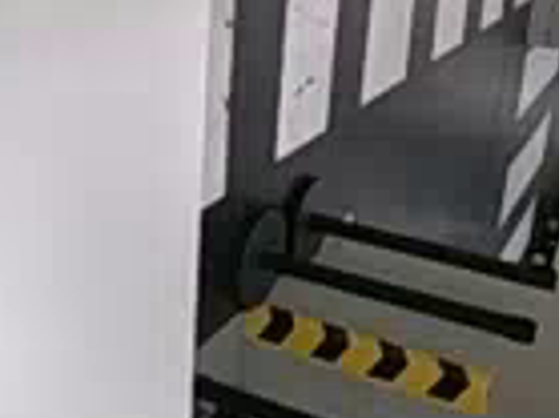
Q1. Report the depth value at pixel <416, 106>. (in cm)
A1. roughly 412.7 cm

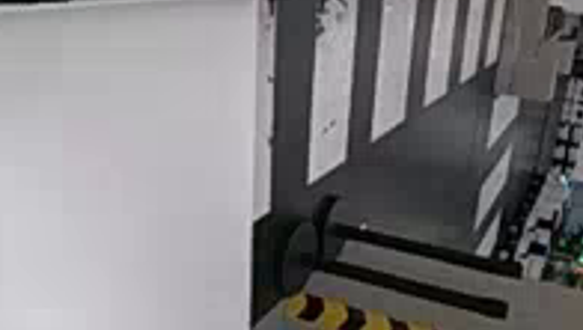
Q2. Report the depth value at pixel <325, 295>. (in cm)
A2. roughly 278.5 cm

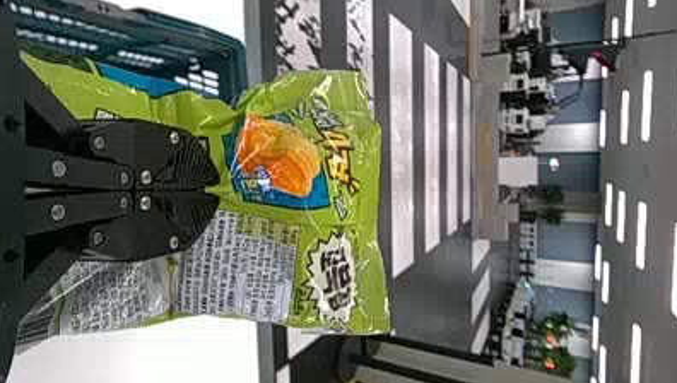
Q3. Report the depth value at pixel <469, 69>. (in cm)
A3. roughly 580.9 cm

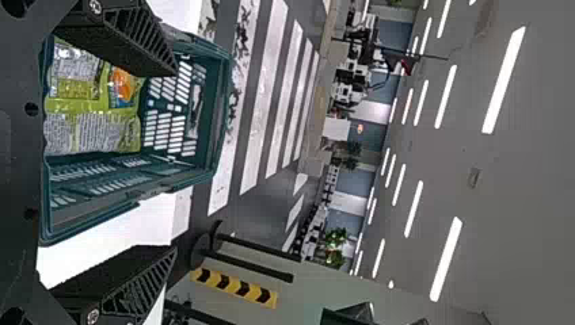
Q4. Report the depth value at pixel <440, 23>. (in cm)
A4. roughly 801.7 cm

